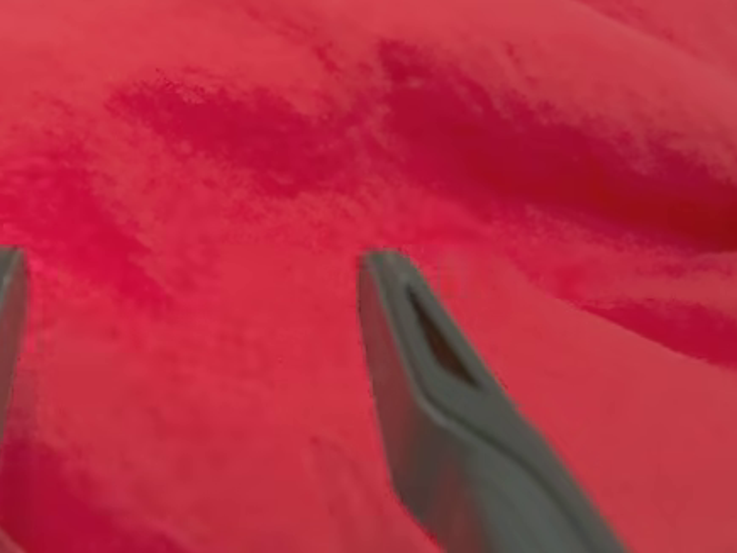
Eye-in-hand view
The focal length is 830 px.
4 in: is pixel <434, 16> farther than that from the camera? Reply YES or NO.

YES

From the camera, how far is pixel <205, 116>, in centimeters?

16.1 cm

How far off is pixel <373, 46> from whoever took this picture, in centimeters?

17.2 cm

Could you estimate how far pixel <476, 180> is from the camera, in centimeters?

18.7 cm

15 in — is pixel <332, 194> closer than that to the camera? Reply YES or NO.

YES

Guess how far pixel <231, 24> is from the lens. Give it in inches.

6.6 in

